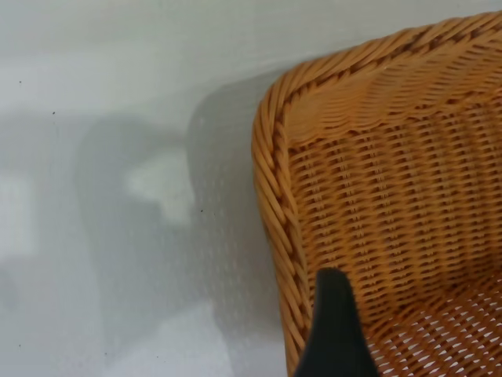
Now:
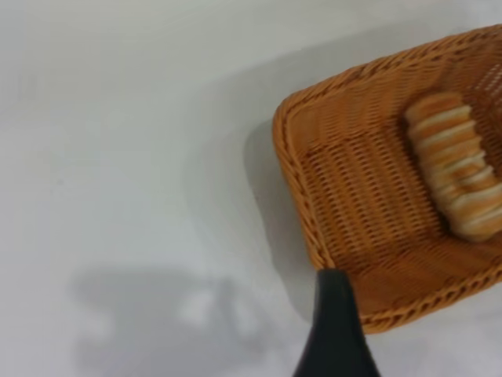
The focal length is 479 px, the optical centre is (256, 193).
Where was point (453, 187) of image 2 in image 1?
out of view
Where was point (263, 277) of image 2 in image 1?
[204, 315]
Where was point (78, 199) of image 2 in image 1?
out of view
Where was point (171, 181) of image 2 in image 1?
[57, 130]
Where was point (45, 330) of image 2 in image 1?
out of view
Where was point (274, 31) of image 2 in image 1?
out of view
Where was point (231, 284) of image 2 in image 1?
[147, 325]
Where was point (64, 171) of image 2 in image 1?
out of view
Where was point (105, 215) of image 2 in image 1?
out of view
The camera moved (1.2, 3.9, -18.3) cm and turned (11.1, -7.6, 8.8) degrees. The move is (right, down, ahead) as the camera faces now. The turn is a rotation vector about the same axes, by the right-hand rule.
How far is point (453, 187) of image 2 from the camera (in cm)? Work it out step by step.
Match in image 1: out of view, so can't triangulate
Depth by eye ~ 41.1 cm
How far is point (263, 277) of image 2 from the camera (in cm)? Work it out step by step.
Match in image 1: (204, 315)
Lens distortion: small
With the camera's turn undone = (204, 315) rotated by (-11.1, 7.6, -8.8) degrees = (294, 422)
Parallax in y = 422 - 277 = 145 px
Pixels from centre = 422 - 193 = 229 px
Depth = (focal length * move down - pixels from centre * move ahead) / parallax = (479 * 3.9 - 229 * (-18.3)) / 145 = (1868.1 - (-4190.7)) / 145 = 6058.8 / 145 = 41.8 cm
